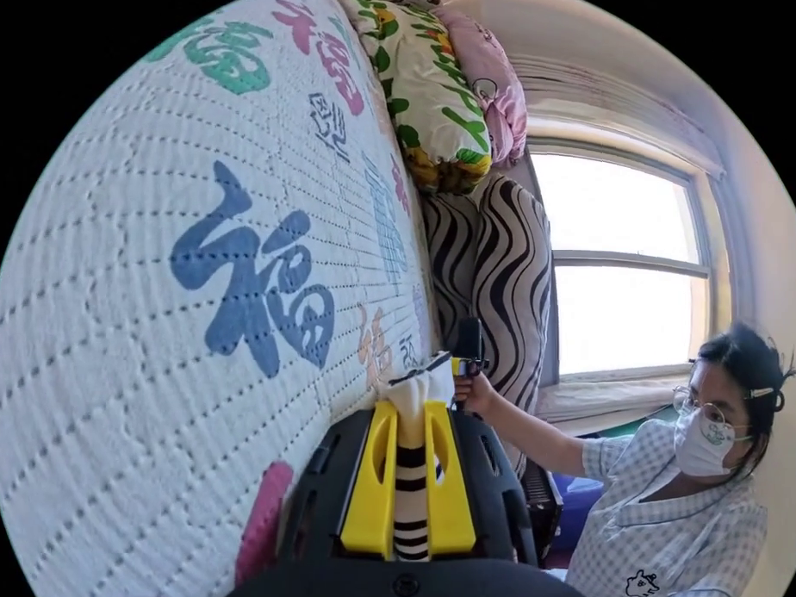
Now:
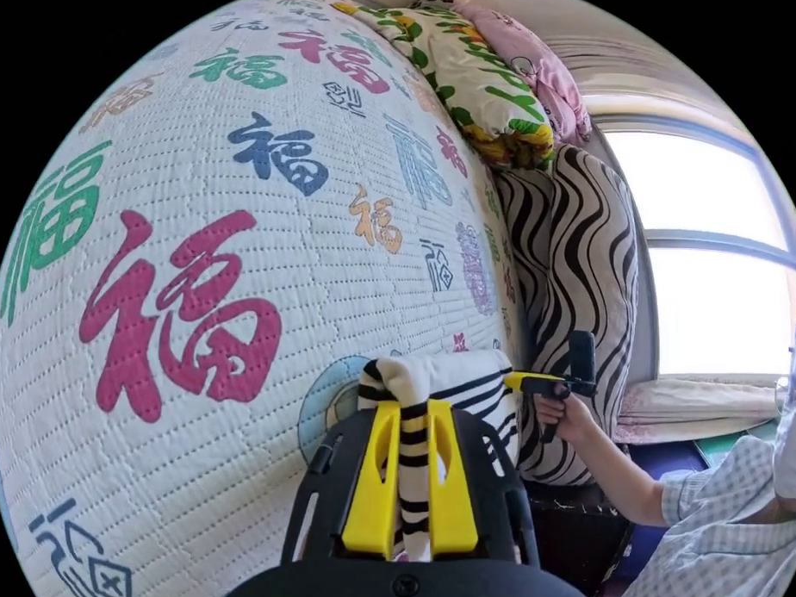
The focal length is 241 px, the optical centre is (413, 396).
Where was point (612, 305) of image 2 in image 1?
[529, 341]
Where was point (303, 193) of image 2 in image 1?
[319, 362]
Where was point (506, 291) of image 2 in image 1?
[433, 330]
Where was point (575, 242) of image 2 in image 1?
[501, 283]
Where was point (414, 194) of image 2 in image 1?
[390, 277]
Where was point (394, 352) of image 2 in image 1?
hidden
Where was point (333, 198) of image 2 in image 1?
[344, 346]
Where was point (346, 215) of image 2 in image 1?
[358, 367]
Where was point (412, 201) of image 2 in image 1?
[389, 290]
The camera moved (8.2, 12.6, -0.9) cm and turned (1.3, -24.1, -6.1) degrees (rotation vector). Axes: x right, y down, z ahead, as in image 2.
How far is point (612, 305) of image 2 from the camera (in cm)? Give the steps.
Same point in image 1: (529, 341)
Lens distortion: too large to triangulate
Estimated depth ≈ 45.1 cm
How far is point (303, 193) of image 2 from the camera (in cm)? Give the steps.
Same point in image 1: (319, 362)
Lens distortion: too large to triangulate
Estimated depth ≈ 12.2 cm
